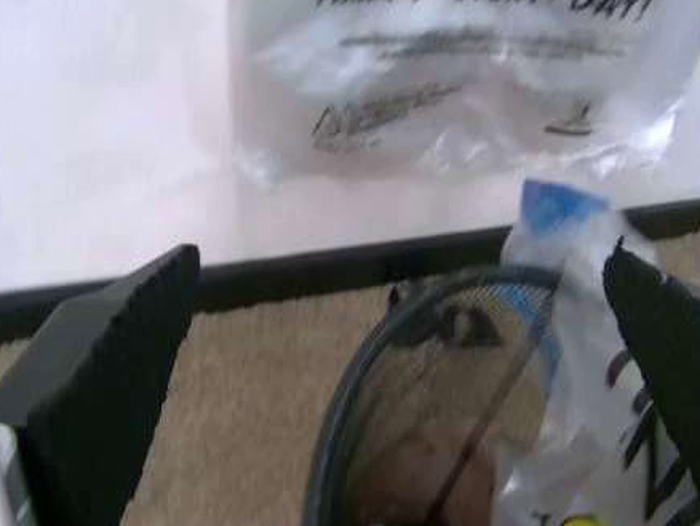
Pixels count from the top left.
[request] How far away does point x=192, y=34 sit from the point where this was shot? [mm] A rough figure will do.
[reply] 342 mm.
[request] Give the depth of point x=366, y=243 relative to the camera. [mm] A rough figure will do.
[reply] 543 mm.
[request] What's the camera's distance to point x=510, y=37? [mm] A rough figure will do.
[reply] 333 mm.
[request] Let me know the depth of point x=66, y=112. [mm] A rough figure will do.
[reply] 352 mm.
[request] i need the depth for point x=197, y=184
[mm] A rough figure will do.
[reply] 424 mm.
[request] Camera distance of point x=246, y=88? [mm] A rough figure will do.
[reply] 307 mm.
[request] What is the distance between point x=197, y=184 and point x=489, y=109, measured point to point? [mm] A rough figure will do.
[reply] 233 mm.
